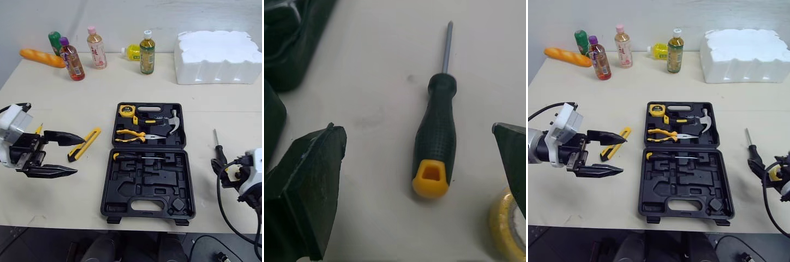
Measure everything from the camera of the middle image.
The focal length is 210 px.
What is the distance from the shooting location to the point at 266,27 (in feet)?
0.638

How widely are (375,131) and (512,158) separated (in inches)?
4.04

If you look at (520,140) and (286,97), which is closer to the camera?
(520,140)

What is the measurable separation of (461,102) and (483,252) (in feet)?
0.351

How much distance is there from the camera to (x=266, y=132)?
0.476 ft

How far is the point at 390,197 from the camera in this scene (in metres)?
0.135

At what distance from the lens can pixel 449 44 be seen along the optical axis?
21.2 centimetres

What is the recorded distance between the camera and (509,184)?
0.084 m

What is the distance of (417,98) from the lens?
0.179m

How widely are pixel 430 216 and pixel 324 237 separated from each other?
0.260 ft

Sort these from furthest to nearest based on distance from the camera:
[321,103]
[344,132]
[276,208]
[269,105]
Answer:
1. [321,103]
2. [269,105]
3. [344,132]
4. [276,208]

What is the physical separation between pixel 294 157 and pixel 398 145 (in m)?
0.097

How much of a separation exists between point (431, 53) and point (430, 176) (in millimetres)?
131

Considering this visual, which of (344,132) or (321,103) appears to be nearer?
(344,132)

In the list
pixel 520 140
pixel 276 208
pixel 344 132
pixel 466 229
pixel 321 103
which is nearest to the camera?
pixel 276 208

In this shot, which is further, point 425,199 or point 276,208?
point 425,199

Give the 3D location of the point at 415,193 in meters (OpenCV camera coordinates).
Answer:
(0.013, 0.040, 0.137)

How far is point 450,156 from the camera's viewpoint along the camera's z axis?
13.3cm

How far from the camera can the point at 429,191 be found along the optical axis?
124mm

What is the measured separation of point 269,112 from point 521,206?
155 mm

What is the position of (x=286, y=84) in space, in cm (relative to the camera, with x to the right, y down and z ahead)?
(-9.0, -3.9, 17.8)

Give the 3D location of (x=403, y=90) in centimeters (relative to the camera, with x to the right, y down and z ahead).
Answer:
(0.7, -3.5, 18.5)

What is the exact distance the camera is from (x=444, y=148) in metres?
0.132
